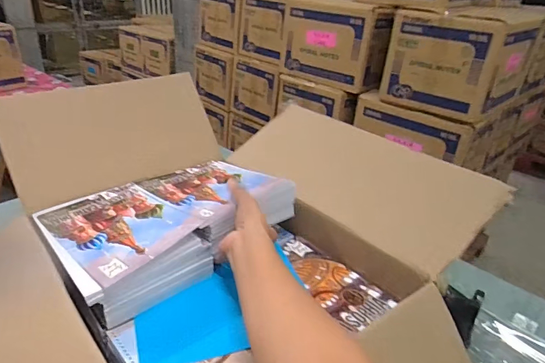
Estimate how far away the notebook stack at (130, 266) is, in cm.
52.9
